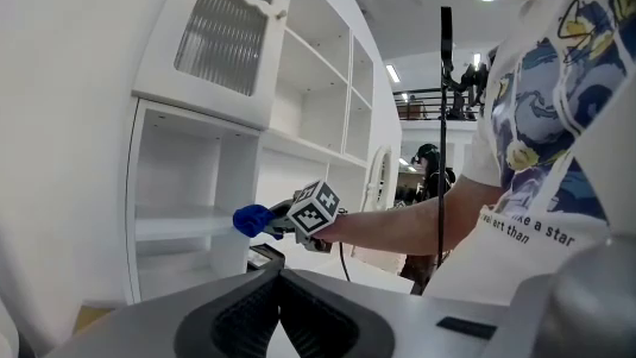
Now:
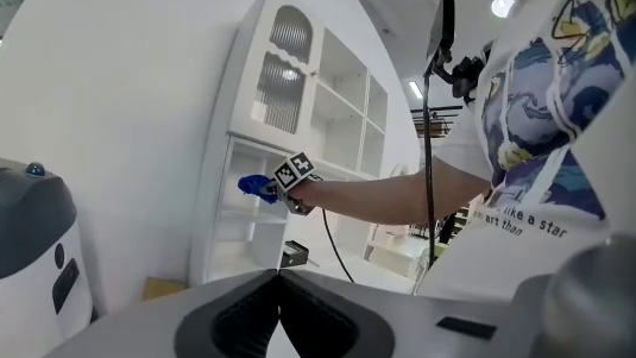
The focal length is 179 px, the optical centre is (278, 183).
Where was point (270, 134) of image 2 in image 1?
[213, 98]
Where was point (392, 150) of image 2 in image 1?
[376, 131]
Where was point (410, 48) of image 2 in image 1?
[390, 32]
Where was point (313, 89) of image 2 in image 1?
[279, 37]
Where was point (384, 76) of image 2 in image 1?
[368, 44]
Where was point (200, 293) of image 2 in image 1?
on the gripper
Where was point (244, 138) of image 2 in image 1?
[167, 104]
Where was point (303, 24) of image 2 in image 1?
out of view
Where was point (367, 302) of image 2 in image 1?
on the gripper
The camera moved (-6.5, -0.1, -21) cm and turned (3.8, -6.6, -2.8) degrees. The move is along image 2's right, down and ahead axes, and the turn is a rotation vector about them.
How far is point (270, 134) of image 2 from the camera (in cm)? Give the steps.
Same point in image 1: (213, 98)
Lens distortion: too large to triangulate
Depth by eye ≈ 55.8 cm
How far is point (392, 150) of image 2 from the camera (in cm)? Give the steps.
Same point in image 1: (376, 131)
Lens distortion: too large to triangulate
Depth by eye ≈ 158.9 cm
